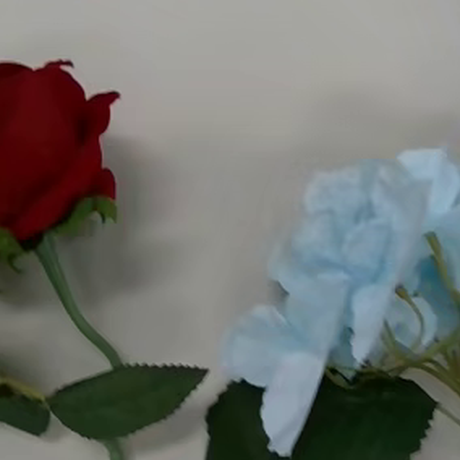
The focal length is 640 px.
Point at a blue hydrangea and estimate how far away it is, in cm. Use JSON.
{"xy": [363, 264], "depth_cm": 22.3}
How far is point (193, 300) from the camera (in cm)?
28.3
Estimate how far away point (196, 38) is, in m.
0.31
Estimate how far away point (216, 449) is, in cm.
26.6
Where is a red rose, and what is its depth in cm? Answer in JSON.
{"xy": [23, 153], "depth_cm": 21.2}
